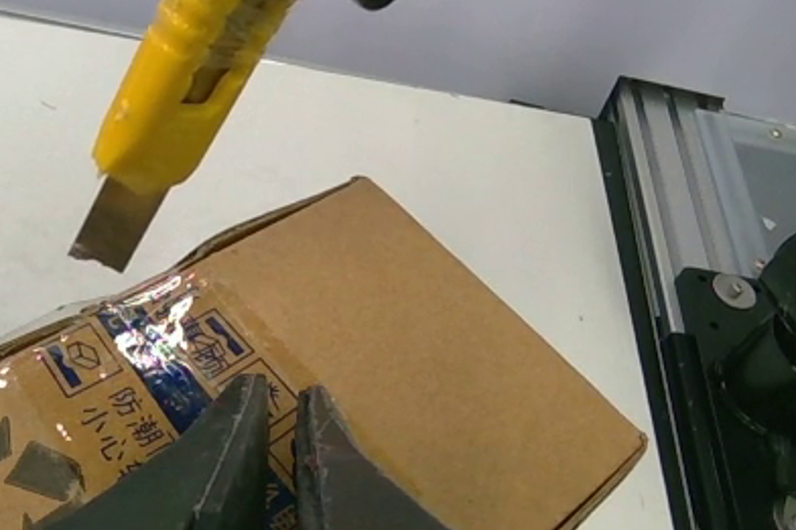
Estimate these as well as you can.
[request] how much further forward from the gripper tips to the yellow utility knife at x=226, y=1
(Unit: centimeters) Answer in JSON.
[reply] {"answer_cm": 2.6}
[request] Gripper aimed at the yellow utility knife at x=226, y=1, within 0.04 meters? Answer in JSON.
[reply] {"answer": false}
